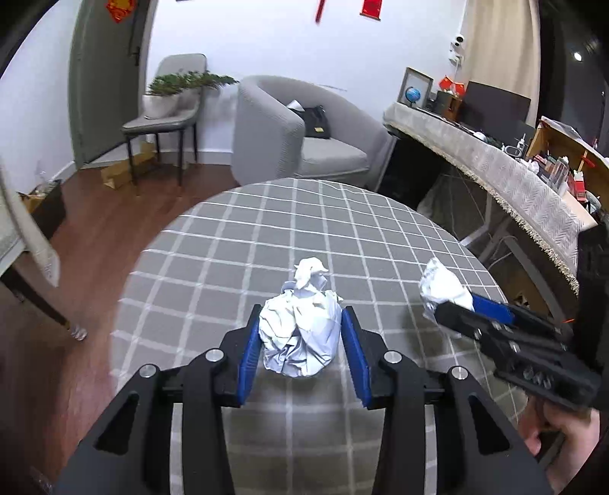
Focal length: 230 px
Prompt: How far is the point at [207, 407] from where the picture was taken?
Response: About 0.049 meters

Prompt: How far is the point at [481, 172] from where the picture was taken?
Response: About 0.710 meters

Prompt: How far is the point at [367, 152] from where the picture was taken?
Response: About 1.147 meters

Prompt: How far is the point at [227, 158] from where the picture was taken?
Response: About 1.510 meters

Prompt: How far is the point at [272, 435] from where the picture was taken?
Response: About 0.115 meters

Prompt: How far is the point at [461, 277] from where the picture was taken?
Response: About 0.273 meters

